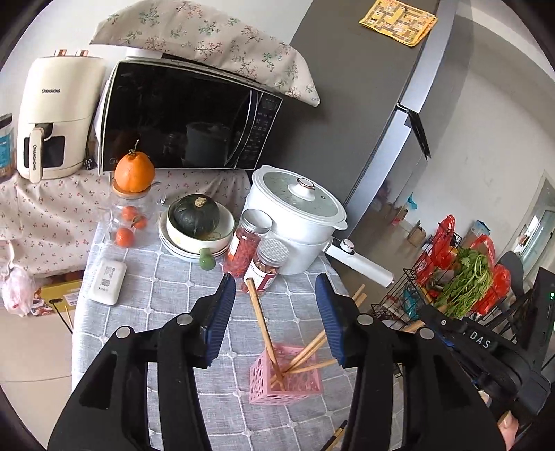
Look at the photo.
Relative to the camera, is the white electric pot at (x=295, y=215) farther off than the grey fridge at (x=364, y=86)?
no
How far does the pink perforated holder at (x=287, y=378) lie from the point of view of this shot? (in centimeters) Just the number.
23.8
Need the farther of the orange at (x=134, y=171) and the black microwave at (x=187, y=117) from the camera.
black microwave
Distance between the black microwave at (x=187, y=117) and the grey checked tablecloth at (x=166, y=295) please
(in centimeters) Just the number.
38.3
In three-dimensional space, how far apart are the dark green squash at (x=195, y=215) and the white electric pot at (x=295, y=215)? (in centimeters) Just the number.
19.9
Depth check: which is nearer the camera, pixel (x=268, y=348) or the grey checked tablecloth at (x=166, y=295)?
pixel (x=268, y=348)
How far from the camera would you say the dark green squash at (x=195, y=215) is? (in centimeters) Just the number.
41.1
